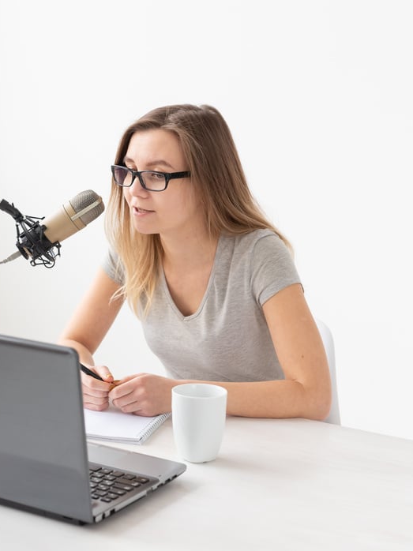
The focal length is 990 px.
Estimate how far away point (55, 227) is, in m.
1.632
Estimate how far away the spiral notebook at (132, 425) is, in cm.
170.3
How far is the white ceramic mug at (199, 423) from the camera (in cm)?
153.8
